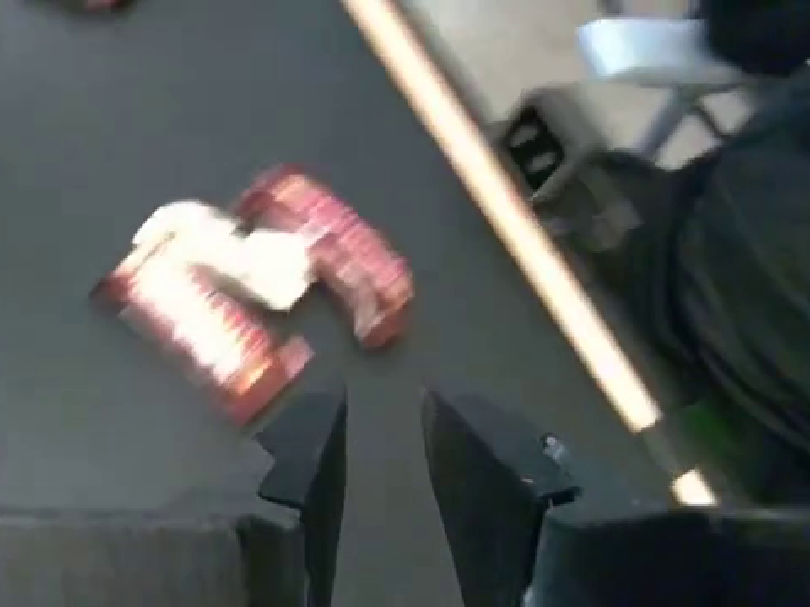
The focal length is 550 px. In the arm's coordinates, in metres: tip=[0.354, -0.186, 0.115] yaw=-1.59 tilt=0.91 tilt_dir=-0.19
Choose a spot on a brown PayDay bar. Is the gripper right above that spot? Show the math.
Brown PayDay bar: pixel (287, 201)
Spot straight below the gripper: (298, 515)
Error right in the picture ≈ -0.013 m
Error up in the picture ≈ 0.127 m
Picture right, in the arm's axes = (cos(yaw), sin(yaw)) = (cos(-1.59), sin(-1.59)) = (-0.019, -1.000)
Picture up, in the arm's axes = (-sin(yaw), cos(yaw)) = (1.000, -0.019)
Move = error right × picture right + error up × picture up = -0.013 × (-0.019, -1.000) + 0.127 × (1.000, -0.019) = (0.127, 0.011) m
Target = tip + move = (0.354, -0.186) + (0.127, 0.011) = (0.481, -0.175) m
Distance to move = √(0.127² + 0.011²) = 0.127 m
Lined up (within 0.02 m)? 0.127 ≥ 0.02, so no
